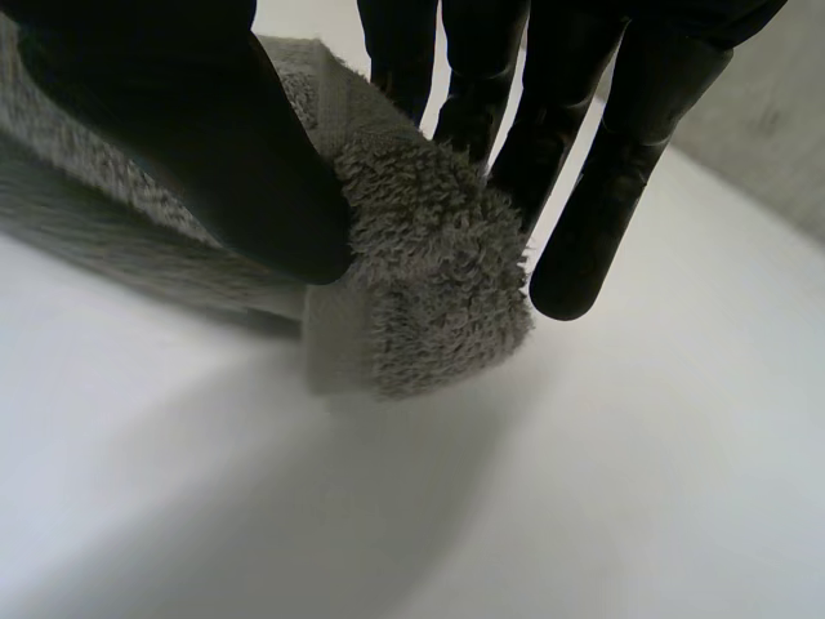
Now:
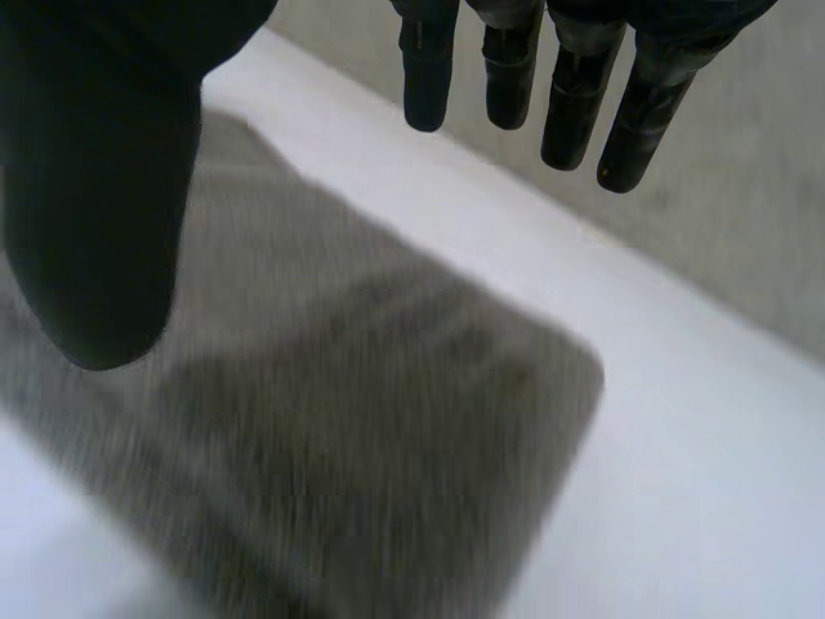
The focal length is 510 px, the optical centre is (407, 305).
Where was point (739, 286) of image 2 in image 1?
out of view
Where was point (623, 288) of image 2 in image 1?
[706, 225]
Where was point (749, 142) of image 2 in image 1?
out of view
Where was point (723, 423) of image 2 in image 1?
[805, 382]
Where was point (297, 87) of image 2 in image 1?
out of view
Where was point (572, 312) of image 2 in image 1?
[641, 249]
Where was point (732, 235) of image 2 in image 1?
out of view
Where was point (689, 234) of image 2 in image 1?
[798, 165]
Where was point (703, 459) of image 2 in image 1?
[772, 419]
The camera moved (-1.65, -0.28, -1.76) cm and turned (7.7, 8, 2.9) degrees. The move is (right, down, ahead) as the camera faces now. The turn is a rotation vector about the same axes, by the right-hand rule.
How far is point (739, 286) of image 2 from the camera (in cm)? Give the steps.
In image 1: out of view, so can't triangulate
Depth by eye ~ 60.2 cm
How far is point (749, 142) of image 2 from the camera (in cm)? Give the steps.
In image 1: out of view, so can't triangulate
Depth by eye ~ 56.2 cm
